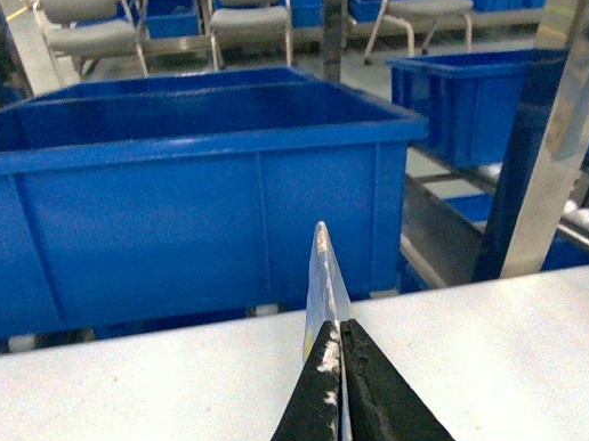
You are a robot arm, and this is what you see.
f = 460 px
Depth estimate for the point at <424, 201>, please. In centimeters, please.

Approximately 56.8 centimeters.

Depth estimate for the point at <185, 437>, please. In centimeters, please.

Approximately 28.1 centimeters.

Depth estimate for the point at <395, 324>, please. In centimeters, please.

Approximately 34.7 centimeters.

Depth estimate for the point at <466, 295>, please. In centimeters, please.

Approximately 36.7 centimeters.

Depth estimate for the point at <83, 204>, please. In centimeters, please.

Approximately 37.6 centimeters.

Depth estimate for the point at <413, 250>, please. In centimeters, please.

Approximately 61.1 centimeters.

